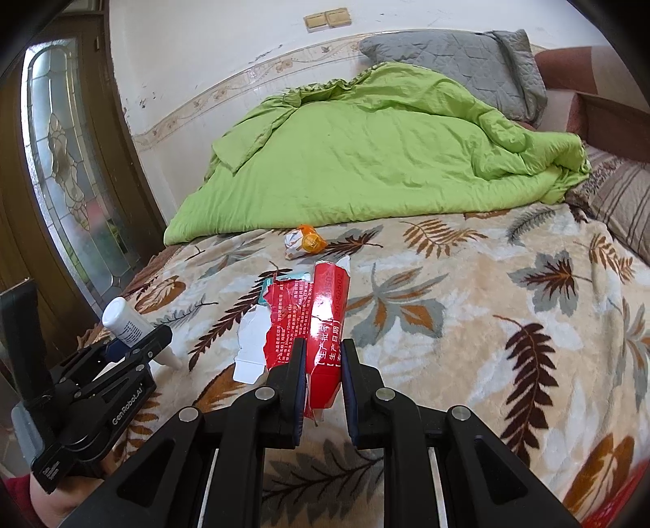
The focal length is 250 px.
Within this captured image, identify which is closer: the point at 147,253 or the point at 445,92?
the point at 445,92

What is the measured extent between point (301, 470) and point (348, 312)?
192 mm

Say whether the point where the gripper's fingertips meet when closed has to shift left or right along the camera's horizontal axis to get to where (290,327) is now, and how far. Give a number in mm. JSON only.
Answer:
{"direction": "left", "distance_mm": 19}

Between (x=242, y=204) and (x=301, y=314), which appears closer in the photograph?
(x=301, y=314)

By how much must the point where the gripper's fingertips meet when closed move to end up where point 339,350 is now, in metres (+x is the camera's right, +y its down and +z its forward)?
(0.008, -0.004, -0.015)

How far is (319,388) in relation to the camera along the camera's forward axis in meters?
0.111

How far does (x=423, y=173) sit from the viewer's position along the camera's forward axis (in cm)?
51.1

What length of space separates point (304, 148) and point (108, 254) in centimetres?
90.7

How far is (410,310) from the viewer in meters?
0.278

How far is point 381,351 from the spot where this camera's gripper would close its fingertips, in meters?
0.132

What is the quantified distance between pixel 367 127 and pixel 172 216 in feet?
3.457

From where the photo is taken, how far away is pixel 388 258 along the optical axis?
371 millimetres

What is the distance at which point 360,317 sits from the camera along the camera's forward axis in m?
0.293

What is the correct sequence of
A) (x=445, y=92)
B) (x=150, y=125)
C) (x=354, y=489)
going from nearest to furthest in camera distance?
(x=354, y=489), (x=445, y=92), (x=150, y=125)

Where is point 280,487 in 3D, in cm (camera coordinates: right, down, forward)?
(-3.1, 16.1, 14.4)

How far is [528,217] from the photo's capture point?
37.1 centimetres

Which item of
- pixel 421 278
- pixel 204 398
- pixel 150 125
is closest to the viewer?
pixel 204 398

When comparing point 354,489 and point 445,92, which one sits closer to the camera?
point 354,489

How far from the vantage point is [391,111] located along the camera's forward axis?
1.884 ft

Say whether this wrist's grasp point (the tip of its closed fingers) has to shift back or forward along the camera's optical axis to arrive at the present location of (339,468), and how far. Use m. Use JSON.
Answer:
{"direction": "forward", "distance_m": 0.021}

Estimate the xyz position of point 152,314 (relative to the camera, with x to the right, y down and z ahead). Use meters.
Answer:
(-0.343, 0.069, 0.421)

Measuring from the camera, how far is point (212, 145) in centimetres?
71.4

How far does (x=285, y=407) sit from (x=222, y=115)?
3.711 feet

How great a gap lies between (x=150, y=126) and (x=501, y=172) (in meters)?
1.453

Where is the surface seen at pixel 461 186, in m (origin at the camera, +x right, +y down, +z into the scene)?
(0.307, -0.206, 0.456)

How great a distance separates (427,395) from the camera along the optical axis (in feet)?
0.596

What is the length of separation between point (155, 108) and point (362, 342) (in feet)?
4.475
